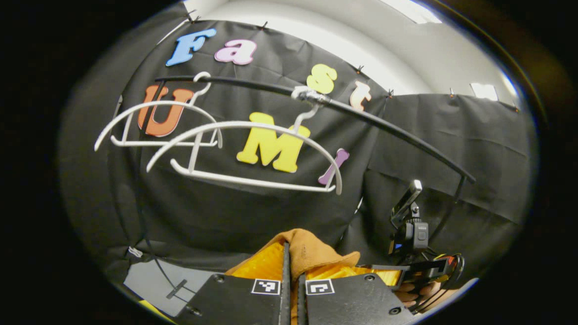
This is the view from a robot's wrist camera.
Prompt: Give the pixel coordinates of a black rail.
Response: 375,124

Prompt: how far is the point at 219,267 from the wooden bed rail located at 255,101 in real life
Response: Can't see any wooden bed rail.

Prompt: Point to the black cloth wall, then give the depth in m.
Response: 217,220, 0.732 metres

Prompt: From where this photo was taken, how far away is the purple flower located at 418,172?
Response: Not found.

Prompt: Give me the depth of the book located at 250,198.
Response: Not found.

